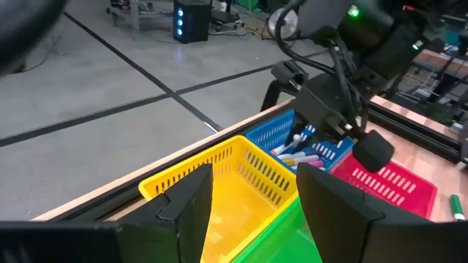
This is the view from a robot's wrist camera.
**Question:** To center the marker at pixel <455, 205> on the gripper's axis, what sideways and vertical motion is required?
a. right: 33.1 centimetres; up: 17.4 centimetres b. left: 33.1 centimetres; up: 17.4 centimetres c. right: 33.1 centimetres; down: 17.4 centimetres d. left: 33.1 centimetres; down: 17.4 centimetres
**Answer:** c

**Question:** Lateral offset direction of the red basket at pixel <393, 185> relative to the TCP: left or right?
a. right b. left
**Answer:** a

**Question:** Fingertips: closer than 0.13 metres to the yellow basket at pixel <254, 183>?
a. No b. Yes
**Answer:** a

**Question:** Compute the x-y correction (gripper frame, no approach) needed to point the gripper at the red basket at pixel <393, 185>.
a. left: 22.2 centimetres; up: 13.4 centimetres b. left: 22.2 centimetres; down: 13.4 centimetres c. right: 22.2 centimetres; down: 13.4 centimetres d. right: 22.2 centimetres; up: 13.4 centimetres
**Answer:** c

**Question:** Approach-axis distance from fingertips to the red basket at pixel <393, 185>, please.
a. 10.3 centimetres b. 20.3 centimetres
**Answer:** b

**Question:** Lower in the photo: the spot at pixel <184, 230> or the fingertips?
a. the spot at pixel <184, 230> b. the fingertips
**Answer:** a

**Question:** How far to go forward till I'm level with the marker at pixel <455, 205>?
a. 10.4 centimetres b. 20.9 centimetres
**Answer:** b

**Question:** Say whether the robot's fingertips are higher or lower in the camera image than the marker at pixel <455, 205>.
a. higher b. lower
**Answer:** a

